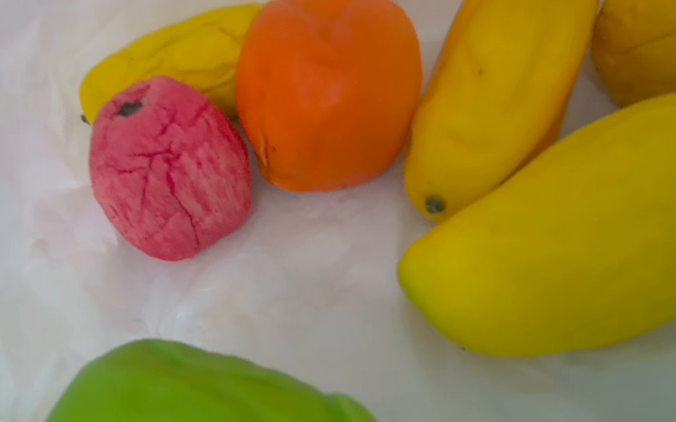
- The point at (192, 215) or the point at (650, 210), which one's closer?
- the point at (650, 210)
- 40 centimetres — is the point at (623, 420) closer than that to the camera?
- yes
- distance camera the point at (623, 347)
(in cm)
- 16.5 centimetres
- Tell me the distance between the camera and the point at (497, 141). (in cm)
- 16.4 centimetres
